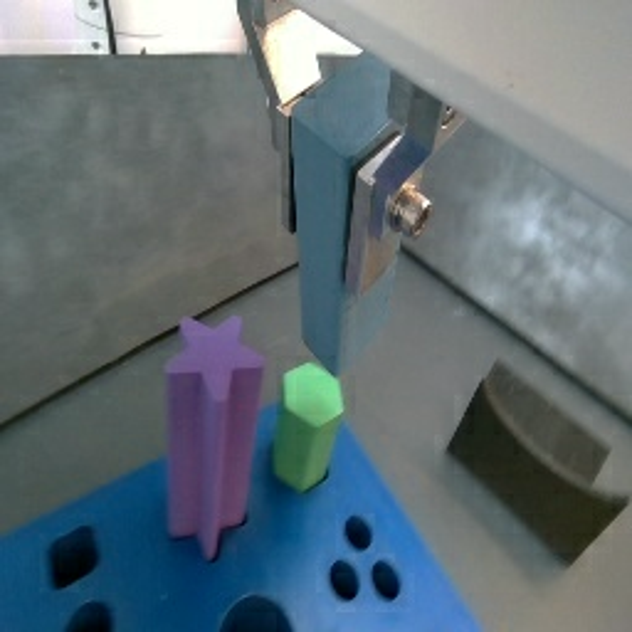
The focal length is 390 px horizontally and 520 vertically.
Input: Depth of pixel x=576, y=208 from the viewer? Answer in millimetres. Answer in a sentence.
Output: Looking through the camera, pixel x=576, y=208 is about 536 millimetres away.
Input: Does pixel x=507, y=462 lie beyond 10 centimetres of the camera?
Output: Yes.
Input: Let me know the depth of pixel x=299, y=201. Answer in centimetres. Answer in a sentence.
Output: From the viewpoint of this photo, pixel x=299, y=201 is 14.6 centimetres away.
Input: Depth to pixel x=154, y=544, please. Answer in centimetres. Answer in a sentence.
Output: Pixel x=154, y=544 sits 21.8 centimetres from the camera.
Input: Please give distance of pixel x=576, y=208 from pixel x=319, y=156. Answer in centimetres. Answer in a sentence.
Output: Taking depth into account, pixel x=576, y=208 and pixel x=319, y=156 are 55.8 centimetres apart.
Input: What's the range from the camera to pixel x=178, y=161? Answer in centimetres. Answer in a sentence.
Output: From the viewpoint of this photo, pixel x=178, y=161 is 40.5 centimetres away.
